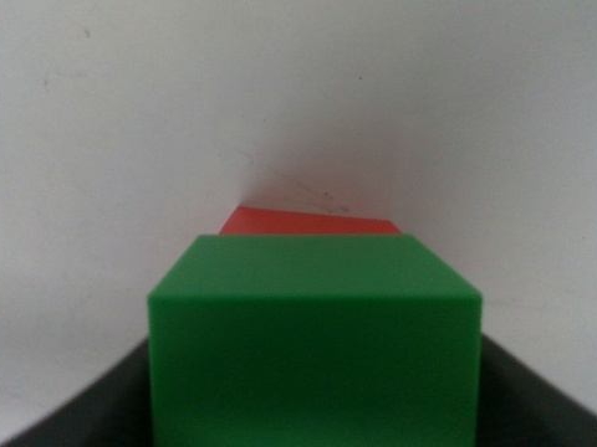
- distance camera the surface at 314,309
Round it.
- Around 9 cm.
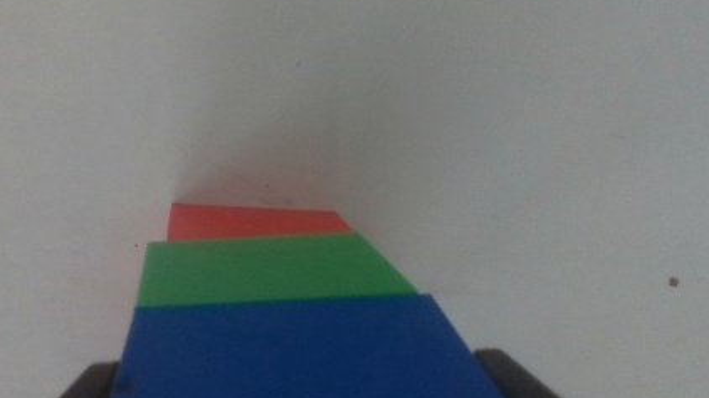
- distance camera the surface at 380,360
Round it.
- Around 11 cm.
